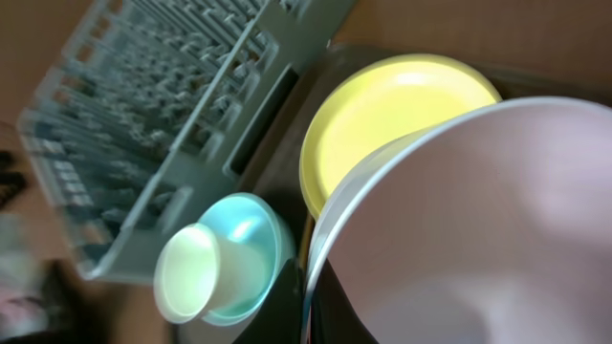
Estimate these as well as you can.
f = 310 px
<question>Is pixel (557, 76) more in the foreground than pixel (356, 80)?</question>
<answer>yes</answer>
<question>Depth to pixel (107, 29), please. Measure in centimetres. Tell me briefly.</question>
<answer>The picture puts pixel (107, 29) at a depth of 60.6 centimetres.</answer>
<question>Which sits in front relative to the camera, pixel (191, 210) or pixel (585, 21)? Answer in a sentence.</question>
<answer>The nearer to the camera, of pixel (191, 210) and pixel (585, 21), is pixel (585, 21).</answer>
